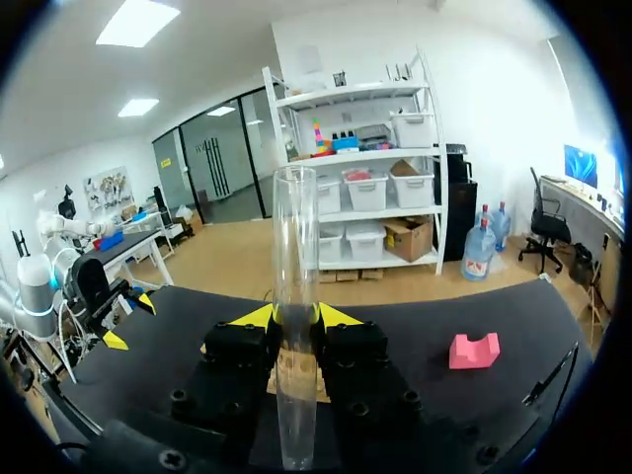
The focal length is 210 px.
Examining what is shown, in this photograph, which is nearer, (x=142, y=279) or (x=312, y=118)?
(x=312, y=118)

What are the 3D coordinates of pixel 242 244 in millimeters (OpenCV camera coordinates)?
(-846, 200, 2818)

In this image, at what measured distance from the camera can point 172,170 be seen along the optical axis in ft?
12.594

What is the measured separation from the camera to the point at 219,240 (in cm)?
309.8

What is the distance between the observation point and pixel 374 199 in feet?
4.492

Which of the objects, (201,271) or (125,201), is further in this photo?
(125,201)

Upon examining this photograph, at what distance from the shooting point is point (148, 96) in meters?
2.285

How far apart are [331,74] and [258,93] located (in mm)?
1918

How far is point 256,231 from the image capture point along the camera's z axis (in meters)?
3.194

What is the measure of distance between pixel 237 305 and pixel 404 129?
131.8 centimetres

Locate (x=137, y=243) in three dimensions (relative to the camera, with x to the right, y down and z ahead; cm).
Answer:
(-125.4, 10.2, 121.6)

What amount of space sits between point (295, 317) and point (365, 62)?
81.08 inches

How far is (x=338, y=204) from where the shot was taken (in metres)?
1.483

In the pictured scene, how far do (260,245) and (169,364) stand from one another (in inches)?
95.44

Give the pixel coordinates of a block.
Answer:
(474,351)

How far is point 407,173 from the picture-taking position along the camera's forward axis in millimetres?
1396

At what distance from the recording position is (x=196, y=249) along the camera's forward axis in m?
2.946

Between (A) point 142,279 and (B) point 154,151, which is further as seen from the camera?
(B) point 154,151
